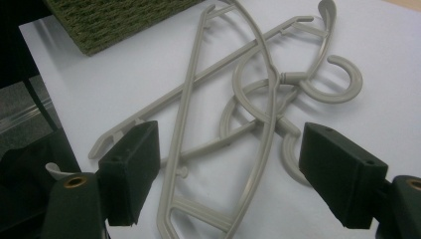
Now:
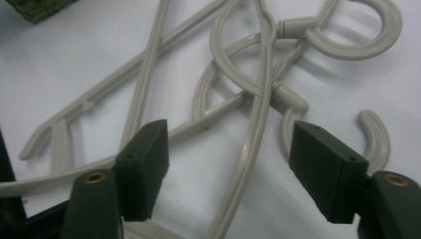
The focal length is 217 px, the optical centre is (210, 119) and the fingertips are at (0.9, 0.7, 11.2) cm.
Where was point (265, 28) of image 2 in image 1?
[271, 76]
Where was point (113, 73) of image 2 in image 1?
[159, 99]
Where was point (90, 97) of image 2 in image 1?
[141, 115]
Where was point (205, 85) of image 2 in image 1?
[228, 113]
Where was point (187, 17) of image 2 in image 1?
[213, 61]
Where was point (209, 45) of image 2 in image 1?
[231, 84]
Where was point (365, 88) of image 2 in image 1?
[340, 122]
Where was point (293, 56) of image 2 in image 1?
[290, 97]
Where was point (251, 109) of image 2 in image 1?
[262, 132]
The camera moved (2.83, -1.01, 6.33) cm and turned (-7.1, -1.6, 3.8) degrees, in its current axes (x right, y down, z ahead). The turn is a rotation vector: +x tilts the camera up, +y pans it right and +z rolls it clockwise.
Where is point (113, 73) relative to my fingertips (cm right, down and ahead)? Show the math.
Same point in image 1: (159, 99)
Lens distortion: small
Without the rotation = (159, 99) rotated by (7.1, 1.6, -3.8) degrees = (162, 75)
Parallax in x = 162 − 113 = 49 px
Pixels from centre = 162 − 210 = -48 px
Depth = (focal length × move right − pixels from centre × move ahead) / parallax = (217 × 2.83 − (-48) × 6.33) / 49 = (614.11 − (-303.84)) / 49 = 917.95 / 49 = 18.7 cm
Right of the camera = (x − centre x) × depth / focal length = (113 − 210) × 18.7 / 217 = -8.4 cm
Down from the camera = (y − centre y) × depth / focal length = (73 − 119) × 18.7 / 217 = -4.0 cm
Offset = (right, down, depth) − fingertips = (-8.4, -4.0, 18.7) − (0.9, 0.7, 11.2) = (-9.3, -4.7, 7.5) cm
If I closed now, would that point be between the fingertips? no
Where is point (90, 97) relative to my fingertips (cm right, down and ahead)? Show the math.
Same point in image 1: (141, 115)
Lens distortion: small
Without the rotation = (141, 115) rotated by (7.1, 1.6, -3.8) degrees = (146, 92)
Parallax in x = 146 − 90 = 56 px
Pixels from centre = 146 − 210 = -64 px
Depth = (focal length × move right − pixels from centre × move ahead) / parallax = (217 × 2.83 − (-64) × 6.33) / 56 = (614.11 − (-405.12)) / 56 = 1019.23 / 56 = 18.2 cm
Right of the camera = (x − centre x) × depth / focal length = (90 − 210) × 18.2 / 217 = -10.1 cm
Down from the camera = (y − centre y) × depth / focal length = (97 − 119) × 18.2 / 217 = -1.8 cm
Offset = (right, down, depth) − fingertips = (-10.1, -1.8, 18.2) − (0.9, 0.7, 11.2) = (-11.0, -2.5, 7.0) cm
If I closed now, would that point be between the fingertips? no
